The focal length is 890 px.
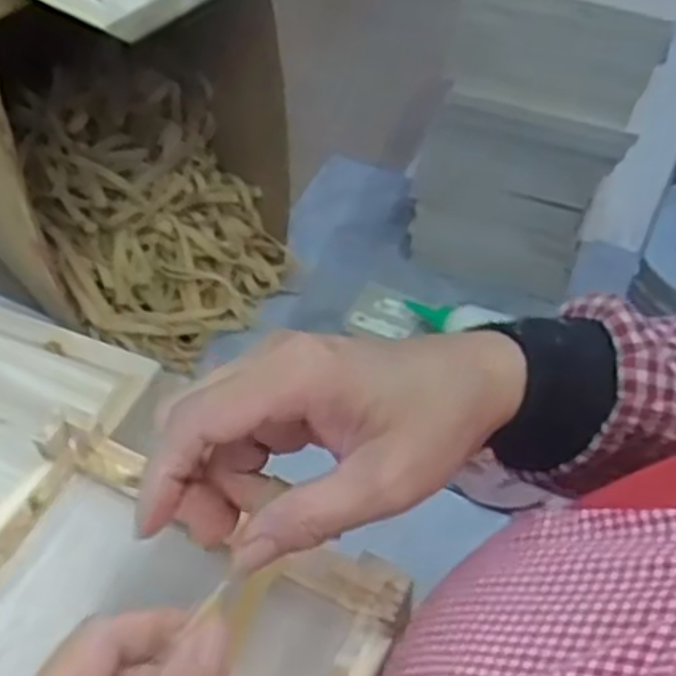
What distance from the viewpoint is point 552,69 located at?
2.660 ft

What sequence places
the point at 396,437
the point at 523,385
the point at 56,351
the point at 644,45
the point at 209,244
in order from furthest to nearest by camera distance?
the point at 209,244
the point at 56,351
the point at 644,45
the point at 523,385
the point at 396,437

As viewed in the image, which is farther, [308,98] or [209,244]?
[308,98]

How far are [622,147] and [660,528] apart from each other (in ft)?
2.051

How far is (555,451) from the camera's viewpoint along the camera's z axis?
0.367 m

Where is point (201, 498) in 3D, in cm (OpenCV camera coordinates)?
(-5.1, 6.0, 32.6)

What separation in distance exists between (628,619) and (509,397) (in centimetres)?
10.3

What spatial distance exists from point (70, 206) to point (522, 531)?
26.61 inches

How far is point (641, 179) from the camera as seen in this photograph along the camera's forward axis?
160.4 centimetres

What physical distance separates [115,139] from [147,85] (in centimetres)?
8.1

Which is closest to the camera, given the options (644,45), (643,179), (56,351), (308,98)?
(644,45)

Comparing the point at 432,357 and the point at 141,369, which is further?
the point at 141,369

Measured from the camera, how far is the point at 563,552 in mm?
298

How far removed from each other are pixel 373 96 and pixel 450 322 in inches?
22.42

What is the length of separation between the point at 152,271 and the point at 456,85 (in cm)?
35.5

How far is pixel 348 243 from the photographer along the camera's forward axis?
106.7cm

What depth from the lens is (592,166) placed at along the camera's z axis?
0.861 metres

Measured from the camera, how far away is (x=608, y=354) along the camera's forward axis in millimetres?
368

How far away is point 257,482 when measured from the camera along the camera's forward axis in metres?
0.340

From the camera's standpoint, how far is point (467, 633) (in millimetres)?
297

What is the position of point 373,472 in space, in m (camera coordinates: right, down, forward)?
(0.012, 0.047, 0.310)

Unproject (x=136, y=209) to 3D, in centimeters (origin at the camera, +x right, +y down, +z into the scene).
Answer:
(-20.6, -12.9, 89.7)

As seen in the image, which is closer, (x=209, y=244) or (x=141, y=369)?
(x=141, y=369)
